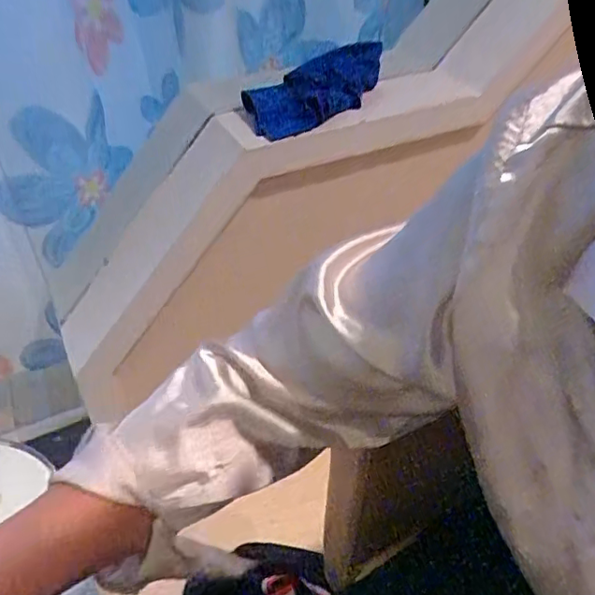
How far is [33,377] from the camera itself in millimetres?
1126

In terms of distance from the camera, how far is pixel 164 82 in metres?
1.131

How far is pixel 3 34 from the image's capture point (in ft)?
1.992

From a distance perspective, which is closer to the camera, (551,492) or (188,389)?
(551,492)

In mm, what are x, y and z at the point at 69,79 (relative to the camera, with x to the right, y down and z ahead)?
(-331, -318, 816)

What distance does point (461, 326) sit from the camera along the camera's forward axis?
25.8cm

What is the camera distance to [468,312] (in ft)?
0.839

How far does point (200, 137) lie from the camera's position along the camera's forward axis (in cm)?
84.3

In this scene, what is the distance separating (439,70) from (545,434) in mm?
721

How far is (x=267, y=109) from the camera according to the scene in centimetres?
73.9

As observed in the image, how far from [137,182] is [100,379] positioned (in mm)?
355

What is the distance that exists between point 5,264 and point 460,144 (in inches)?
30.33

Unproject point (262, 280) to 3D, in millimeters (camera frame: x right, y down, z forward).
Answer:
(-59, -29, 948)

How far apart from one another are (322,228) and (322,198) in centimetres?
6.5

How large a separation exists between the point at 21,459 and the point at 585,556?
1.394 feet

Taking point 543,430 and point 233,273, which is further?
point 233,273

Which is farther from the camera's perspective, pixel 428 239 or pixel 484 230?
pixel 428 239

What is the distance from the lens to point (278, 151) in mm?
725

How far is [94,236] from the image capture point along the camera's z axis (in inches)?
40.26

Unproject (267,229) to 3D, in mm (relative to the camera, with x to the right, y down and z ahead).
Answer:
(-46, -102, 844)

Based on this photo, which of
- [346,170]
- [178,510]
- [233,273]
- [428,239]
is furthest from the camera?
[233,273]

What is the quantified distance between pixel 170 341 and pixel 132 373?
8.1 cm

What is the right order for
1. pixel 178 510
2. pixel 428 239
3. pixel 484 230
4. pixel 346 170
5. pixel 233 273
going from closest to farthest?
pixel 484 230 < pixel 428 239 < pixel 178 510 < pixel 346 170 < pixel 233 273
